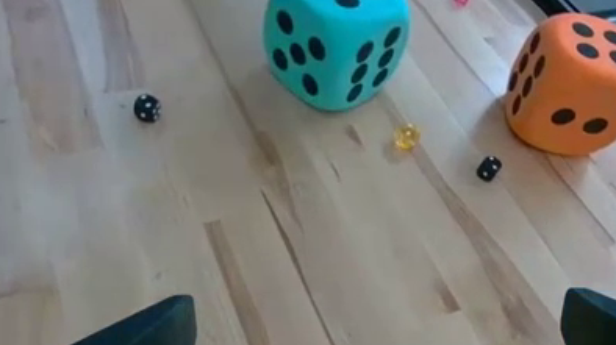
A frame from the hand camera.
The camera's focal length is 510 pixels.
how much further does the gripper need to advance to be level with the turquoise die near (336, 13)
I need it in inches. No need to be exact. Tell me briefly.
Roughly 10 in ahead of the tips.

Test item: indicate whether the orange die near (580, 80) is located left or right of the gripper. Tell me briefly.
Hmm, right.

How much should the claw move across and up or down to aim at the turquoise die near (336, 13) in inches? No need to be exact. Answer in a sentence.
That's 1 in to the left and 3 in up.

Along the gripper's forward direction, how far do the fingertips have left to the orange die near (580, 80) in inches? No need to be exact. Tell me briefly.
Roughly 11 in.

